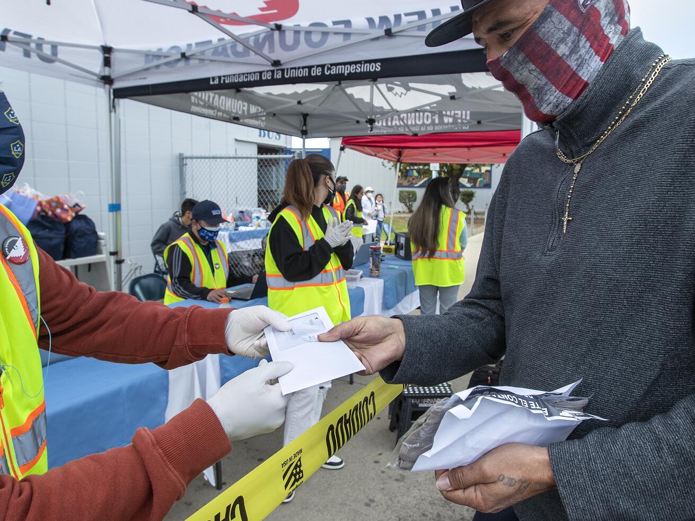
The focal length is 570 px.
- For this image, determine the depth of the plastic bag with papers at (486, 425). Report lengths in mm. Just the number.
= 694
